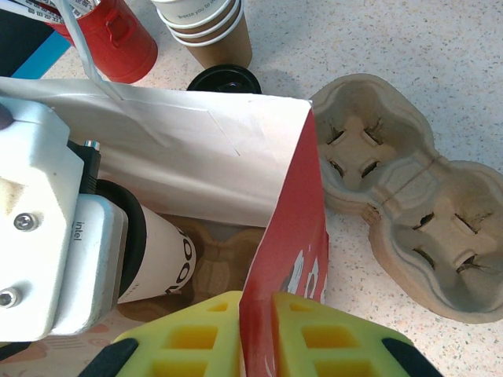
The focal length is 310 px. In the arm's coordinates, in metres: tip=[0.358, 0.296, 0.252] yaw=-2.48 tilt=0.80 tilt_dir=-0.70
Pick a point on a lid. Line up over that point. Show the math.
Lid: pixel (225, 78)
Spot straight below the gripper: (257, 305)
Gap right in the picture ≈ -0.074 m
Gap up in the picture ≈ 0.243 m
Picture right, in the arm's axes = (cos(yaw), sin(yaw)) = (cos(-2.48), sin(-2.48)) = (-0.789, -0.614)
Picture up, in the arm's axes = (-sin(yaw), cos(yaw)) = (0.614, -0.789)
Move = gap right × picture right + gap up × picture up = -0.074 × (-0.789, -0.614) + 0.243 × (0.614, -0.789) = (0.208, -0.146) m
New position = tip + move = (0.358, 0.296) + (0.208, -0.146) = (0.566, 0.150) m
Length of the move = √(0.208² + (-0.146)²) = 0.254 m
Lined up already (within 0.02 m)? 0.254 ≥ 0.02, so no
